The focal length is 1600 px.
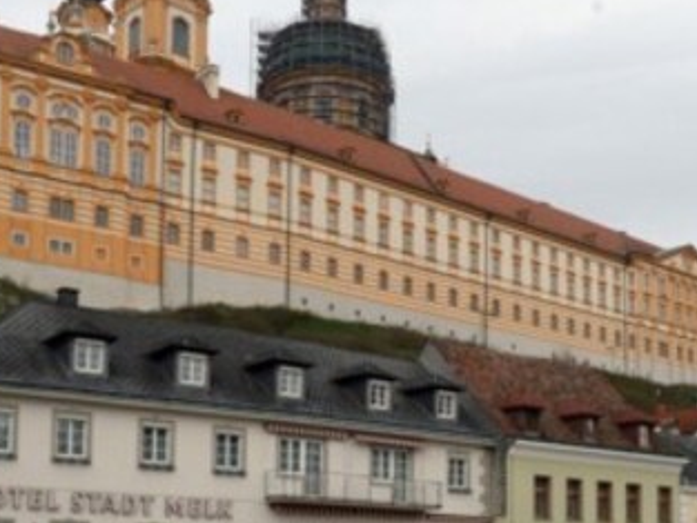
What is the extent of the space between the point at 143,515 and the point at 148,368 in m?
4.39

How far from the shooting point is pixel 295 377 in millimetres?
48412

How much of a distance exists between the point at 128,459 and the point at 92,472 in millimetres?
1218

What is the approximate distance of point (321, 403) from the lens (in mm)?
48735

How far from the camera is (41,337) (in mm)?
43869

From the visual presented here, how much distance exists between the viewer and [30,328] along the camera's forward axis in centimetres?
4392

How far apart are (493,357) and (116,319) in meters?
28.6

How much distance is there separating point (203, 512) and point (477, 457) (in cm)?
1125

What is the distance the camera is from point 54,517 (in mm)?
41532

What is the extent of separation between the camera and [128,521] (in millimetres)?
42941

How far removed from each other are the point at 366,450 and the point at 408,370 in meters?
5.78

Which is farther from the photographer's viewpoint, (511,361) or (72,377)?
(511,361)

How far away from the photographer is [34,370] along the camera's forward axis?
42.3 metres

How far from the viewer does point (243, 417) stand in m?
46.2

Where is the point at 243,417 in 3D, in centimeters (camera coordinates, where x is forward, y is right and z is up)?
(4620, -302, -451)

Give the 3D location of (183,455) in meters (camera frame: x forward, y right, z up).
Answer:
(44.55, -4.59, -5.41)

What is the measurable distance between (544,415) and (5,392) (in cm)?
2139

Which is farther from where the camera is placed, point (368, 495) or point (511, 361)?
point (511, 361)

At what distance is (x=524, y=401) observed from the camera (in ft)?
177

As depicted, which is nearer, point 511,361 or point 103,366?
point 103,366

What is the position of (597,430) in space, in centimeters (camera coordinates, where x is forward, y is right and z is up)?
(5712, 898, -609)
